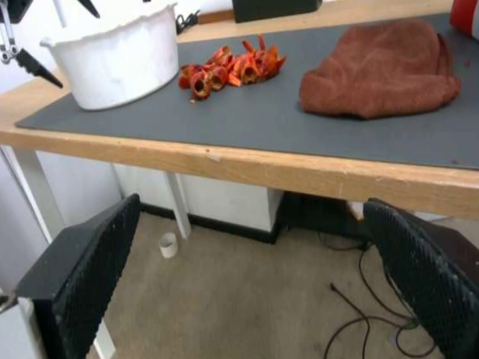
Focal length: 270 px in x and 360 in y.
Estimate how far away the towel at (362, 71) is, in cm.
30.1
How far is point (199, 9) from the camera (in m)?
0.90
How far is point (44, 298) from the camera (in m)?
0.07
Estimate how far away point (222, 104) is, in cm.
36.0
